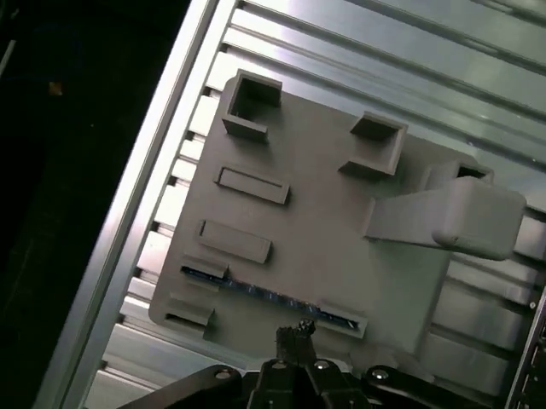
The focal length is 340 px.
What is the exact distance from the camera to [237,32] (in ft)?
0.922

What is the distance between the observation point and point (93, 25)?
107.0 centimetres

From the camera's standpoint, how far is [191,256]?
0.264 meters

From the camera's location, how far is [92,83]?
1.064 m

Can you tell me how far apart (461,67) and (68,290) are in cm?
114.4

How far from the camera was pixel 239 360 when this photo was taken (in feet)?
0.878

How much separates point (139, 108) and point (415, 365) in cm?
105.9

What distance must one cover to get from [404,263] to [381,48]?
0.180 metres

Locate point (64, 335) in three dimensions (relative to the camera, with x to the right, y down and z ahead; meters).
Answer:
(-0.166, 0.101, 0.267)

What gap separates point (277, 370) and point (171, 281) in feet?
0.563

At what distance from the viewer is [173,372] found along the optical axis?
0.878ft

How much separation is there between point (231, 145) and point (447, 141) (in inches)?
7.04

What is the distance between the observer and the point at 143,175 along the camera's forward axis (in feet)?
0.901

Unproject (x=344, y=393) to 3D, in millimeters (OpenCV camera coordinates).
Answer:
(21, 54, 99)

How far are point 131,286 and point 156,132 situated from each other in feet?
0.415

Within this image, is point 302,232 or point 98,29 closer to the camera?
point 302,232

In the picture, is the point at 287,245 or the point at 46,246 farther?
the point at 46,246

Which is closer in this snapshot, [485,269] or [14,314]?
[485,269]

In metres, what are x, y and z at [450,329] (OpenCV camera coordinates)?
(0.148, 0.099, 0.276)

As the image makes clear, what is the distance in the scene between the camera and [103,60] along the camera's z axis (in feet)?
3.500

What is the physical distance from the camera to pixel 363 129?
254 mm
